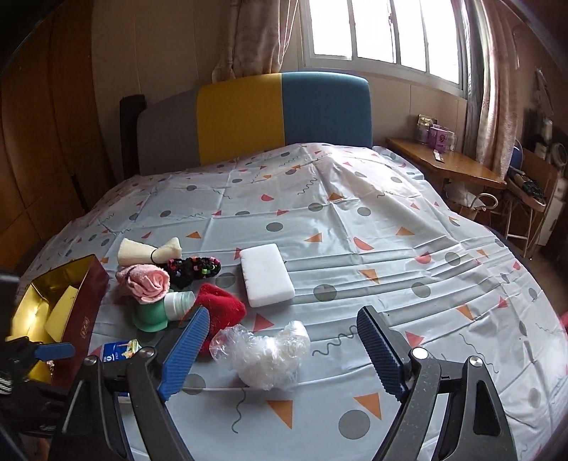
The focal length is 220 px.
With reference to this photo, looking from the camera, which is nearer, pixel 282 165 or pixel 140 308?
pixel 140 308

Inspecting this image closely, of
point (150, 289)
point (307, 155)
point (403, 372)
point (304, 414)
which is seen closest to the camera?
point (403, 372)

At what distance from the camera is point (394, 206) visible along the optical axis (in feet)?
1.27

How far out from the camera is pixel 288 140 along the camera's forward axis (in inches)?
31.98

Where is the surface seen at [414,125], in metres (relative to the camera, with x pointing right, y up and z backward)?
(0.786, 0.725, -0.969)

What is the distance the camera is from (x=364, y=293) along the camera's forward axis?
0.27 metres

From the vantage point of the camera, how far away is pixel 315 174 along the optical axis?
0.52 m

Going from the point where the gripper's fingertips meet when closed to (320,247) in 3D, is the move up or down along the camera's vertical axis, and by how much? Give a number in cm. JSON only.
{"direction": "up", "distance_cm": 3.6}

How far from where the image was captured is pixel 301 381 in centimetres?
18.8

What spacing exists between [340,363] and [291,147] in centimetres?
72.2

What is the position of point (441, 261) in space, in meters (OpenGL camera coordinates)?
(0.264, -0.024, -0.291)

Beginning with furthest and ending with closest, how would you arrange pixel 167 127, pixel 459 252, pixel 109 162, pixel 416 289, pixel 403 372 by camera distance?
pixel 109 162, pixel 167 127, pixel 459 252, pixel 416 289, pixel 403 372

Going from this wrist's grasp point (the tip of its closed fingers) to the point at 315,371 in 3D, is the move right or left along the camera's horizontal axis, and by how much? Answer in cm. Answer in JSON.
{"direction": "right", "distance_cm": 3.2}

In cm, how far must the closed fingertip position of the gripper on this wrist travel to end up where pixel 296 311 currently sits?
13.6

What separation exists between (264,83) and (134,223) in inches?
29.27

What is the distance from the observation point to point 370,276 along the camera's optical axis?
0.952 feet

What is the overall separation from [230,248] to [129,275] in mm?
173

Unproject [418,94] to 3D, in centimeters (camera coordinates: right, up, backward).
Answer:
(79.4, 89.3, -85.0)

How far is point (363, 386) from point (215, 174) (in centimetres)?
67.1

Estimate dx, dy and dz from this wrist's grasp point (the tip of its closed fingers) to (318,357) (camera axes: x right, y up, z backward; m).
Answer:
(0.038, -0.081, -0.079)

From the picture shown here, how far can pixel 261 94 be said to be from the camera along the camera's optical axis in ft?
2.42

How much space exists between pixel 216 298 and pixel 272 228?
19.6 cm

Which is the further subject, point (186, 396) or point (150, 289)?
point (150, 289)

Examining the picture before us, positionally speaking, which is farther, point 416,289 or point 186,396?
point 416,289

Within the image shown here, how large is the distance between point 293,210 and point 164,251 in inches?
10.19

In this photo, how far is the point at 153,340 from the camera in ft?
0.72

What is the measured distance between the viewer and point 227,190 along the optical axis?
22.10 inches
